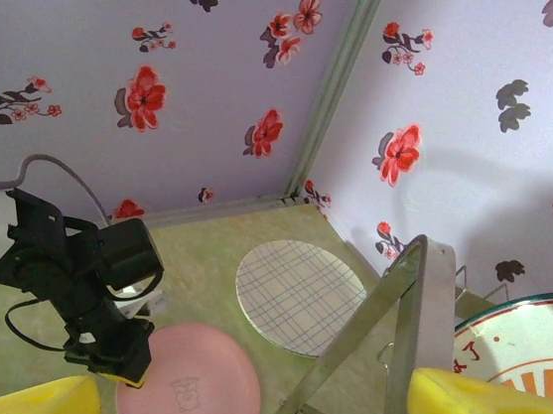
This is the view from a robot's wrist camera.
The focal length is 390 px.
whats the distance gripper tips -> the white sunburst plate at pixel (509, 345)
Approximately 23 cm.
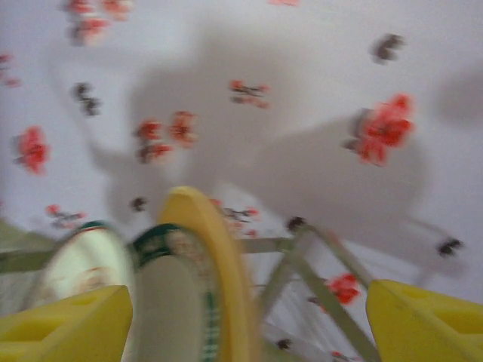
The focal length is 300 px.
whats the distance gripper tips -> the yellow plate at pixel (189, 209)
Approximately 16 cm.
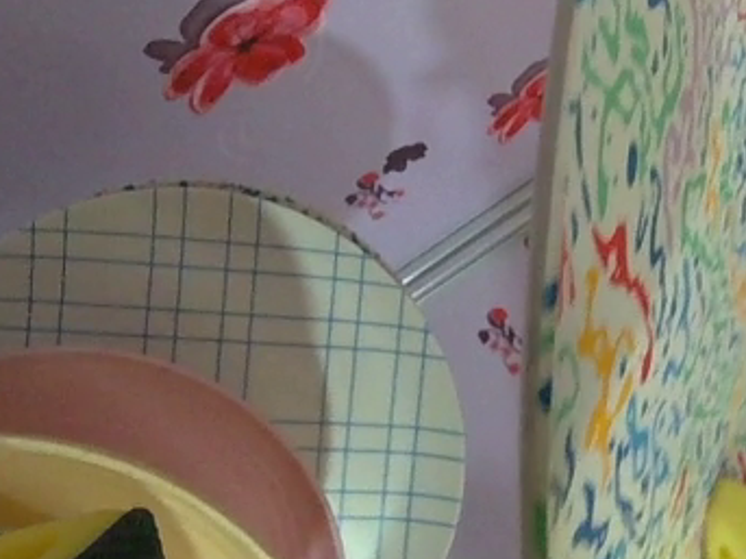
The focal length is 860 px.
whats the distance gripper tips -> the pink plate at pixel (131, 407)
Approximately 22 cm.
